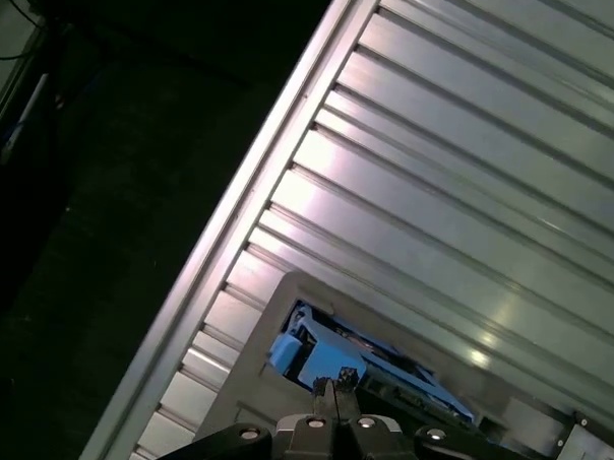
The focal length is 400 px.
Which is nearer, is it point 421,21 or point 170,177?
point 421,21

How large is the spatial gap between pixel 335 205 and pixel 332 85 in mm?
106

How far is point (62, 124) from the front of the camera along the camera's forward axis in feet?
3.836

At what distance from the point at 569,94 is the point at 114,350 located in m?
1.200

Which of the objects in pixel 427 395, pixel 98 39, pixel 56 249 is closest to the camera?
pixel 427 395

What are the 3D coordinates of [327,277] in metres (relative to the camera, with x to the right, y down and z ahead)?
(0.018, 0.041, 0.345)

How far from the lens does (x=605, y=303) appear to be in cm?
34.1

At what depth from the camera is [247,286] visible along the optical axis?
0.345 m

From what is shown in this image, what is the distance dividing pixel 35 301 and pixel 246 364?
3.591 ft

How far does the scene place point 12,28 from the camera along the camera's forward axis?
3.464ft

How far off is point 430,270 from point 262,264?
0.474 feet

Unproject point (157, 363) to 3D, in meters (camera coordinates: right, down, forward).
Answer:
(-0.129, 0.115, 0.344)

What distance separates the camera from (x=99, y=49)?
1.074 metres

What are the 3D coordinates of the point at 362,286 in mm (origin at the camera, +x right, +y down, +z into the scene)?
(47, 49, 344)

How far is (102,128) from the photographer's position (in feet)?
3.833

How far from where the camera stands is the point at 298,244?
347 millimetres

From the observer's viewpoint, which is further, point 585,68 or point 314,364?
point 585,68

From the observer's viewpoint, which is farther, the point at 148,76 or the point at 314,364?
the point at 148,76

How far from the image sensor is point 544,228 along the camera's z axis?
0.344 metres

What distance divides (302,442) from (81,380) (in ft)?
4.175

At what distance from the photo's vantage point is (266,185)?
0.350 metres

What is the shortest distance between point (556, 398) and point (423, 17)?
352mm

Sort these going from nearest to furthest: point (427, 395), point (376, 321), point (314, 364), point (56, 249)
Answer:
point (314, 364)
point (427, 395)
point (376, 321)
point (56, 249)
